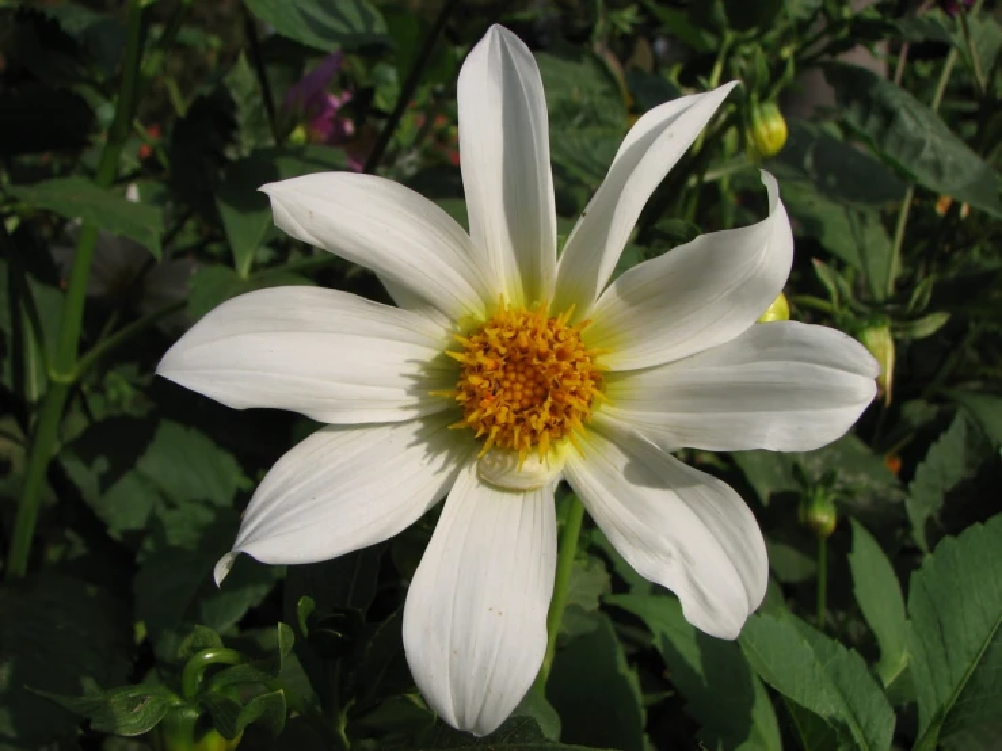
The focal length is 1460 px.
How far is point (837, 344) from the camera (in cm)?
18.0
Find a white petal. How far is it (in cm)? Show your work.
Position in the image: (315, 355)
Endpoints: (171, 347), (453, 366)
Size in the image = √((453 - 171)² + (366 - 347)²) = 283 px
Actual size ≈ 3.7 cm
Depth = focal length · actual size / size in the image = 1460 · 3.7 / 283 = 19.1 cm
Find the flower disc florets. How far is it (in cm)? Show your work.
Position in the image: (526, 380)
Endpoints: (480, 454), (572, 311)
Size in the image = √((572 - 480)² + (454 - 311)²) = 170 px
Actual size ≈ 2.4 cm
Depth = focal length · actual size / size in the image = 1460 · 2.4 / 170 = 20.6 cm
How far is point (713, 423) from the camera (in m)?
0.188
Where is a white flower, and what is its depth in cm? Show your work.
Position in the image: (560, 406)
Endpoints: (164, 373), (864, 351)
Size in the image = √((864 - 164)² + (373 - 351)²) = 700 px
Actual size ≈ 9.2 cm
Depth = focal length · actual size / size in the image = 1460 · 9.2 / 700 = 19.2 cm
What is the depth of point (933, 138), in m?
0.259
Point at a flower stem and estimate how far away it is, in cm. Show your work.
Position in the image: (560, 586)
Endpoints: (540, 693), (576, 496)
Size in the image = √((576 - 540)² + (693 - 496)²) = 200 px
Actual size ≈ 2.7 cm
Depth = focal length · actual size / size in the image = 1460 · 2.7 / 200 = 19.7 cm
